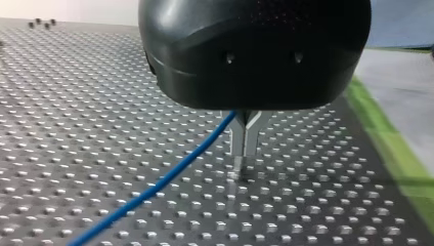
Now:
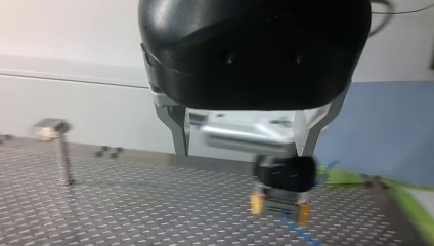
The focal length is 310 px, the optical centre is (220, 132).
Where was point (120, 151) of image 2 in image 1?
[53, 23]
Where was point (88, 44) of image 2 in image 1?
out of view
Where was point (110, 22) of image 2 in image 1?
out of view
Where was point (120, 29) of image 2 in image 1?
out of view
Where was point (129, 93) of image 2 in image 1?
out of view
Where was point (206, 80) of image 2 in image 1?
on the gripper
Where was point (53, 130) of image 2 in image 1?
out of view
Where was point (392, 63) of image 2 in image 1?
out of view
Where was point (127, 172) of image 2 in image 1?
[60, 36]
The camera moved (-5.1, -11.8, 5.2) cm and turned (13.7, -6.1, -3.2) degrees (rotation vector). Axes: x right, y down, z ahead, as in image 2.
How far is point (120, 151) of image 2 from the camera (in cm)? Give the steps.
Same point in image 1: (53, 23)
Lens distortion: small
Without the rotation = (53, 23) rotated by (-13.7, 6.1, 3.2) degrees = (105, 97)
Disparity in y = 97 - 151 = -54 px
Pixels from centre = 97 - 132 = -35 px
Depth = (focal length * move down - pixels from centre * move ahead) / disparity = (310 * (-11.8) - (-35) * 5.2) / (-54) = (-3658 - (-182)) / (-54) = -3476 / (-54) = 64.4 cm
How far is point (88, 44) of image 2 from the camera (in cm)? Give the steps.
Same point in image 1: out of view, so can't triangulate
Estimated depth ~ 105.8 cm
